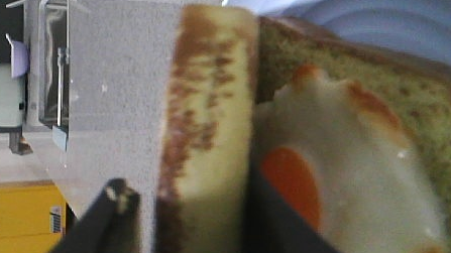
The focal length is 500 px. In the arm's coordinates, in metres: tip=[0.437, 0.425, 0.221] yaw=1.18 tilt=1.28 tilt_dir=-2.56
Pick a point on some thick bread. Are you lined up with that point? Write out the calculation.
Thick bread: pixel (211, 85)
Spot straight below the gripper: (343, 208)
Gap right in the image ≈ 0.020 m, after correcting for the viewing angle (in raw pixels, the point is left of the landing spot)
Gap up in the image ≈ 0.027 m
Image right, in the arm's axes = (cos(yaw), sin(yaw)) = (cos(1.18), sin(1.18)) = (0.381, 0.925)
Image up, in the arm's axes = (-sin(yaw), cos(yaw)) = (-0.925, 0.381)
Move = gap right × image right + gap up × image up = 0.020 × (0.381, 0.925) + 0.027 × (-0.925, 0.381) = (-0.017, 0.029) m
New position = tip + move = (0.437, 0.425) + (-0.017, 0.029) = (0.420, 0.454) m
Length of the move = √((-0.017)² + 0.029²) = 0.034 m
Lined up (within 0.02 m)? 0.034 ≥ 0.02, so no
